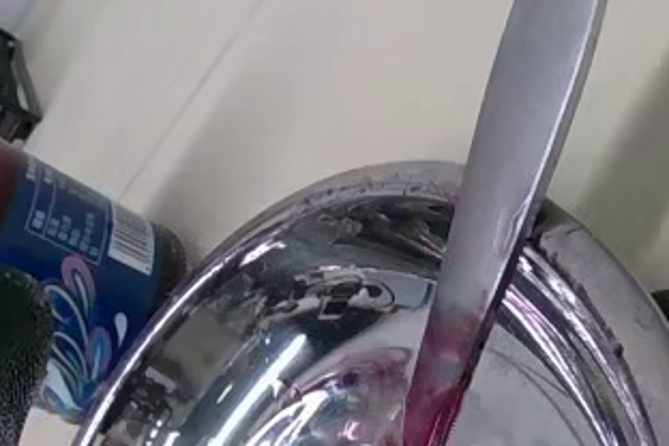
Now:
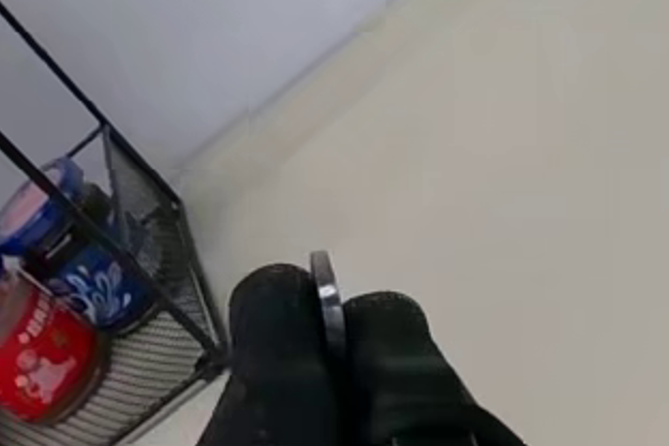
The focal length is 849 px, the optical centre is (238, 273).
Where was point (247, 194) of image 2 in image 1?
[57, 6]
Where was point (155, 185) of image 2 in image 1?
out of view
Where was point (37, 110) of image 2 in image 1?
out of view
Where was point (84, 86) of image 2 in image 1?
out of view
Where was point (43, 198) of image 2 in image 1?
out of view
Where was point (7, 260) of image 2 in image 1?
out of view
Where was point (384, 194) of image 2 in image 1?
out of view
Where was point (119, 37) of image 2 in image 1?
out of view
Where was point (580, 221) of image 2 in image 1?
out of view
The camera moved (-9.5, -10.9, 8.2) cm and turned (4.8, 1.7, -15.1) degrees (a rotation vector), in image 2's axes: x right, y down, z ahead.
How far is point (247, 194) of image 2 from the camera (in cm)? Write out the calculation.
Match in image 1: (57, 6)
Lens distortion: small
Without the rotation = (57, 6) rotated by (-4.8, -1.7, 15.1) degrees = (101, 40)
Disparity in y = 40 - 194 = -154 px
Pixels from centre = 40 - 273 = -233 px
Depth = (focal length × move down - pixels from centre × move ahead) / disparity = (849 × (-10.9) - (-233) × 8.2) / (-154) = (-9254.1 - (-1910.6)) / (-154) = -7343.5 / (-154) = 47.7 cm
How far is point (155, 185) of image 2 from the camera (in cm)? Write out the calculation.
Match in image 1: out of view, so can't triangulate
Depth ≈ 50.2 cm
